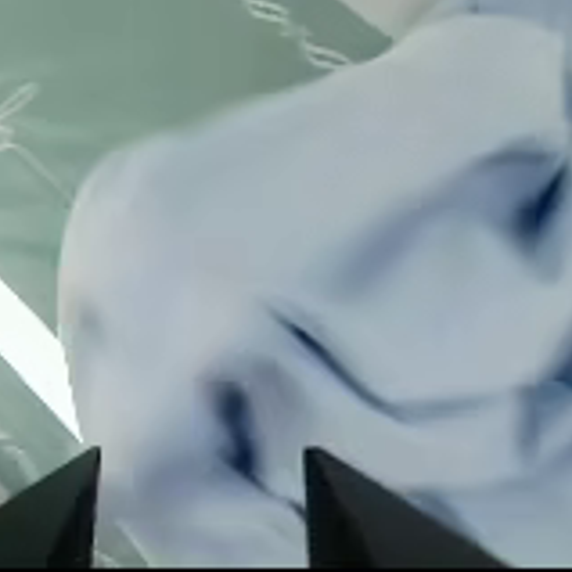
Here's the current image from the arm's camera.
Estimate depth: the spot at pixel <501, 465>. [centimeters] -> ~29.6 cm
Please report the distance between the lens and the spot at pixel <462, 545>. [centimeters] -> ~14.4 cm
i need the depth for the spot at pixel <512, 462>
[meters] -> ~0.295 m
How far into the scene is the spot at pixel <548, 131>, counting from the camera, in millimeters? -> ~291 mm
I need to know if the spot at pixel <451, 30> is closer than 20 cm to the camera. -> no
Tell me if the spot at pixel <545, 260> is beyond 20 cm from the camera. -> yes
